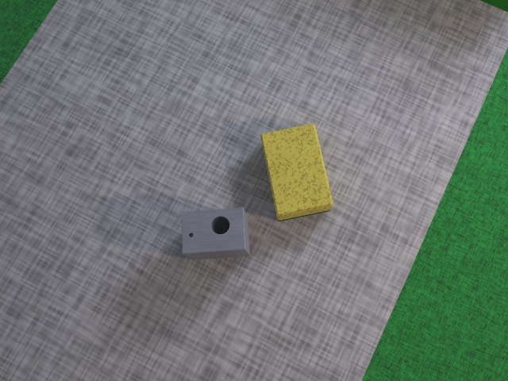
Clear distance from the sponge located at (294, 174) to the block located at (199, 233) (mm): 33
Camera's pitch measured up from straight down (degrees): 14
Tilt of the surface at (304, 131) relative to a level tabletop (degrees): 1
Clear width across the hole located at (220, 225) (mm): 19
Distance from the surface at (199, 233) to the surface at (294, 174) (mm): 123
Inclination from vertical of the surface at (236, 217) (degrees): 90
